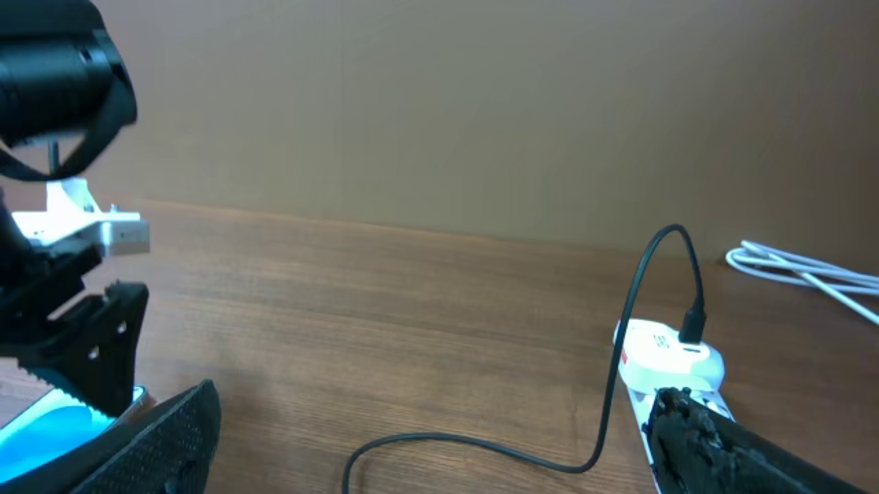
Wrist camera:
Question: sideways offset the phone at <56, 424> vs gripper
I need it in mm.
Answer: left by 257 millimeters

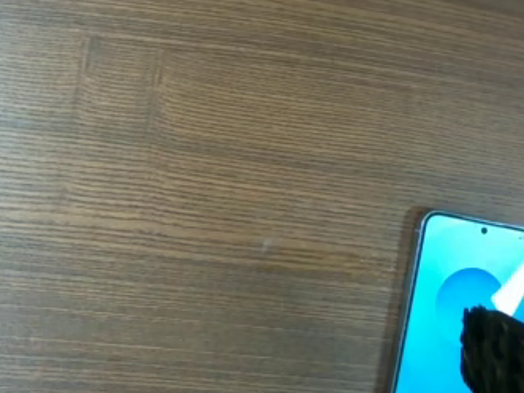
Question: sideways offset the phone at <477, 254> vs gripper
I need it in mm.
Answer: right by 132 millimeters

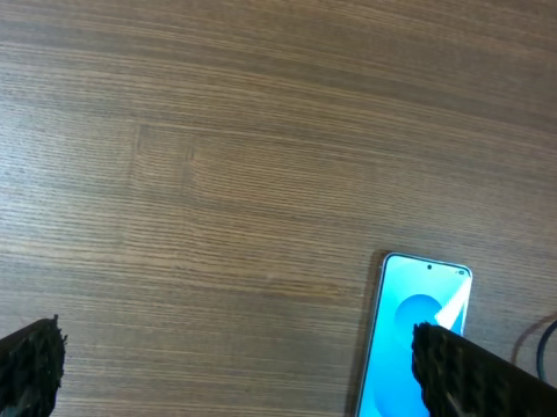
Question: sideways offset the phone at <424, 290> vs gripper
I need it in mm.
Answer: right by 131 millimeters

